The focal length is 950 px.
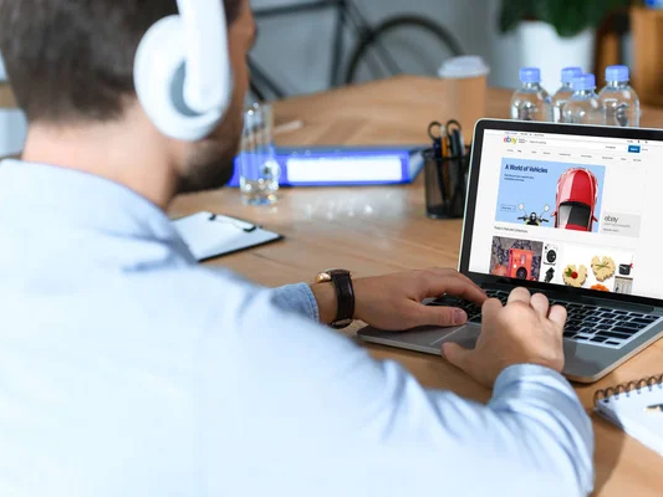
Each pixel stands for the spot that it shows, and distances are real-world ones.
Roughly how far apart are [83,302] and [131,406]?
0.09 metres

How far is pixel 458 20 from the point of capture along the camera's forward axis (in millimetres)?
5087

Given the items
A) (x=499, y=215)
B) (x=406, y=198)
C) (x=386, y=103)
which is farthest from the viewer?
(x=386, y=103)

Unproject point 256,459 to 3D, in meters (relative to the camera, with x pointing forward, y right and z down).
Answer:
(0.73, -0.06, 0.16)

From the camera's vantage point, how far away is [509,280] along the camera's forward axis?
1.33m

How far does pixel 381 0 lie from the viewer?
15.8ft

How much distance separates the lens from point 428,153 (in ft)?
5.58

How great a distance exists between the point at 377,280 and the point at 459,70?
3.31 ft

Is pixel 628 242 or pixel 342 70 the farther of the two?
pixel 342 70

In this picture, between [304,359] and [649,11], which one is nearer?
[304,359]

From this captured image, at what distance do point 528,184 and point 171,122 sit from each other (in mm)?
643

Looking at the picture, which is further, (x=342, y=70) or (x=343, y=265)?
(x=342, y=70)

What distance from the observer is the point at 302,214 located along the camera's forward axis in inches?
71.3

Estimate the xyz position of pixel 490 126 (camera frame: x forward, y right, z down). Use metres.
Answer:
(1.35, 0.23, -0.17)

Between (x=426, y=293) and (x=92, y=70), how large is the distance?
61cm

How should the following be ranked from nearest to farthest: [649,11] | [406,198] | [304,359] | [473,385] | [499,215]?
[304,359] < [473,385] < [499,215] < [406,198] < [649,11]

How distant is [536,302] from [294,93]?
11.8ft

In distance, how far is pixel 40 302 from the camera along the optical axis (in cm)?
75

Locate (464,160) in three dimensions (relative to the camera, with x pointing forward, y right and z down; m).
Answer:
(1.68, 0.24, -0.16)

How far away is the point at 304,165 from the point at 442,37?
3119 millimetres

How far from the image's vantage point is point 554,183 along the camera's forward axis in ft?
4.22

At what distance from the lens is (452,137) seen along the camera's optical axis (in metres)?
1.69

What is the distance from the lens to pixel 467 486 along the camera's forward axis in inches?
30.2
